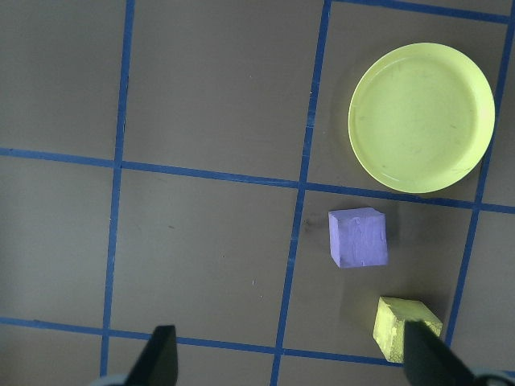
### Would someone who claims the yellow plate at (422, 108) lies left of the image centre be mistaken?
Yes.

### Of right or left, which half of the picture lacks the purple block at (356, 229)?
Left.

